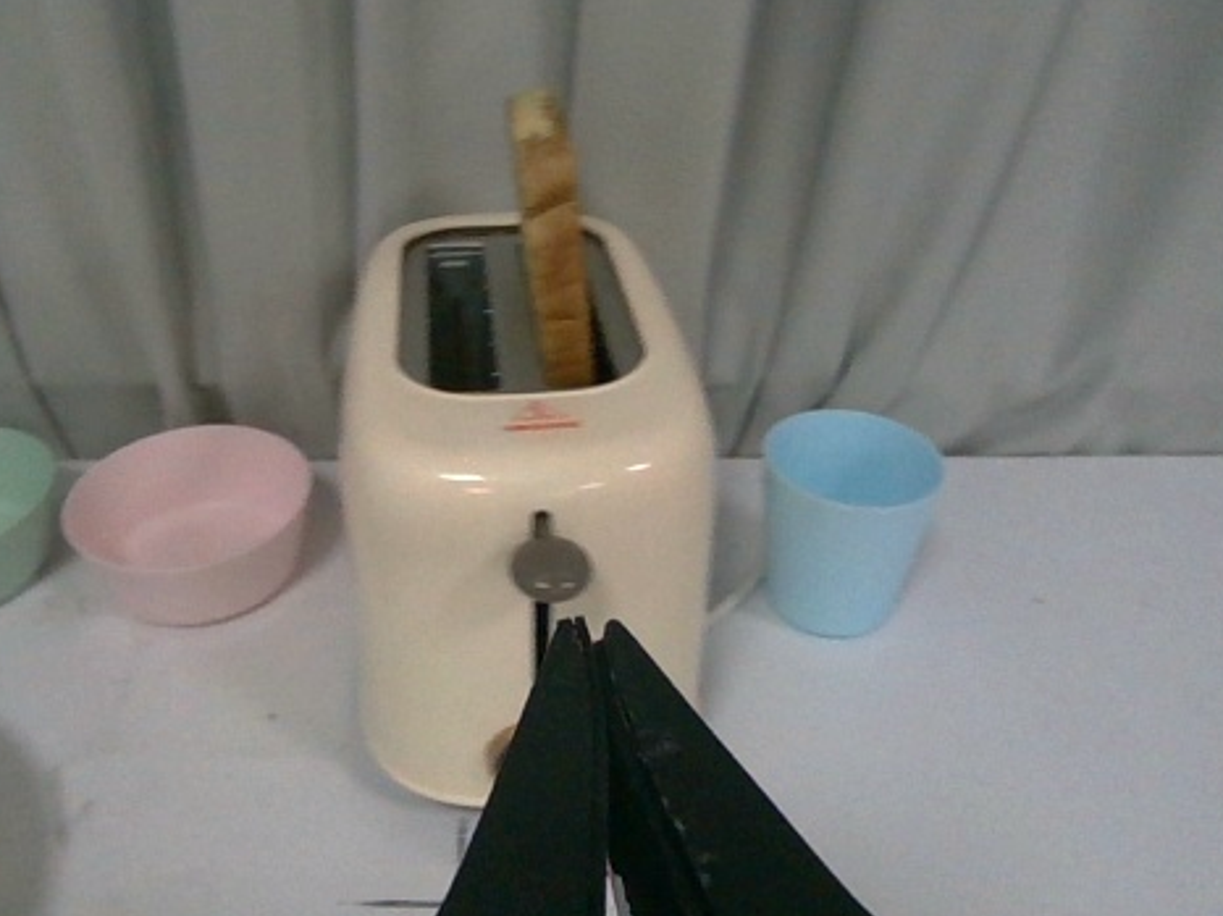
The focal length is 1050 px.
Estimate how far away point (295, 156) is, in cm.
47.9
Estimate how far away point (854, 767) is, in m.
0.417
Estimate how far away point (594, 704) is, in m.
0.084
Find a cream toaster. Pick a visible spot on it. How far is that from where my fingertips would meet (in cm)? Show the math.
Where the fingertips would meet: pixel (545, 641), depth ≈ 10.0 cm
Cream toaster: pixel (518, 505), depth ≈ 32.2 cm
Ahead = object depth - fingertip depth = 32.2 - 10.0 = 22.2 cm
Right of the fingertips ≈ 0.9 cm
Down from the fingertips ≈ 0.8 cm
Total distance = √(ahead² + right² + down²) = √(22.2² + 0.9² + 0.8²) = 22.2 cm
